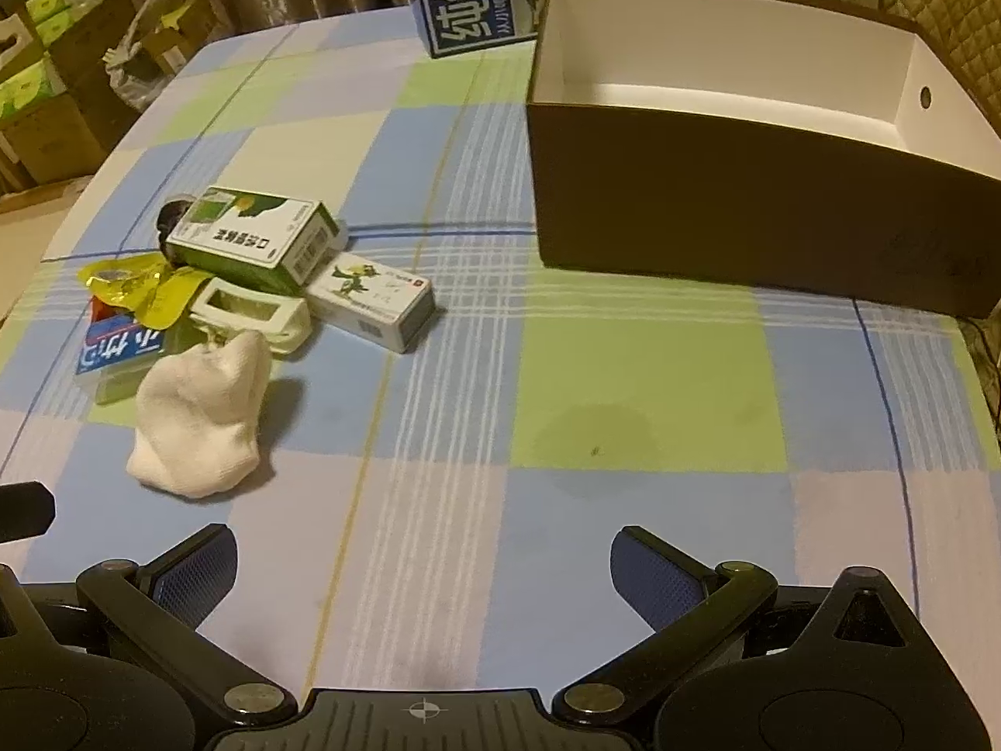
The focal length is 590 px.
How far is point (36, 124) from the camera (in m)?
0.993
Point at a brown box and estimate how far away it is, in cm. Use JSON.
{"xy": [716, 129], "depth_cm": 24.1}
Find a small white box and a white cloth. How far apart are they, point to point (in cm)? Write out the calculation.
Small white box: at (375, 301), depth ≈ 33.5 cm
White cloth: at (198, 403), depth ≈ 29.0 cm
Offset across the image ≈ 10.7 cm
Depth offset = 33.5 - 29.0 = 4.5 cm
Straight-line distance = √(offset across the image² + depth offset²) = √(10.7² + 4.5²) = 11.6 cm
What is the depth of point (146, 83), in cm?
105.4
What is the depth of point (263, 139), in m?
0.517
